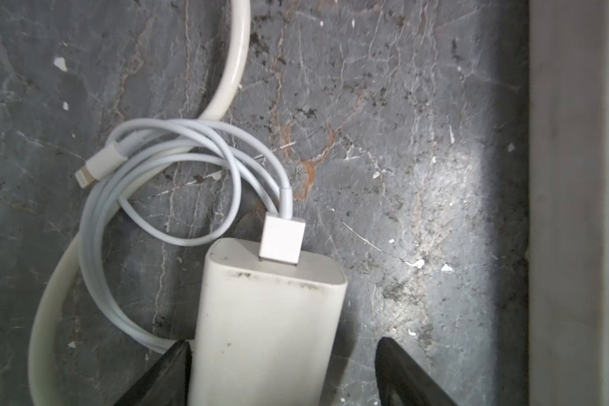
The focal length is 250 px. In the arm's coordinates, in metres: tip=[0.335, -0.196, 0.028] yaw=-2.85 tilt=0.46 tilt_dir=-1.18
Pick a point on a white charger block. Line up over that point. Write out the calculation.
White charger block: at (263, 330)
Going straight down, the gripper lands at: (283, 358)
Error right in the picture ≈ -0.006 m
Error up in the picture ≈ 0.016 m
Picture right, in the arm's axes = (cos(yaw), sin(yaw)) = (cos(-2.85), sin(-2.85)) = (-0.958, -0.287)
Picture up, in the arm's axes = (-sin(yaw), cos(yaw)) = (0.287, -0.958)
Move = error right × picture right + error up × picture up = -0.006 × (-0.958, -0.287) + 0.016 × (0.287, -0.958) = (0.010, -0.014) m
Target = tip + move = (0.335, -0.196) + (0.010, -0.014) = (0.345, -0.210) m
Distance to move = √(0.010² + (-0.014)²) = 0.017 m
Lined up already (within 0.02 m)? 0.017 < 0.02, so yes
